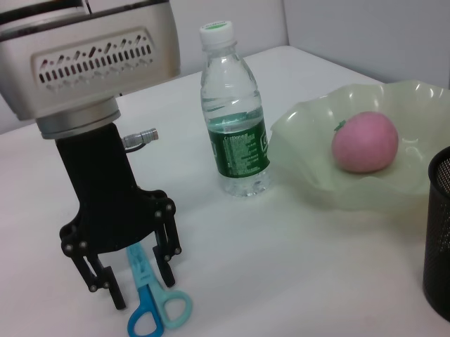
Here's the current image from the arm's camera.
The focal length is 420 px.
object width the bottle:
5.9 centimetres
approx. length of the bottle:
17.8 centimetres
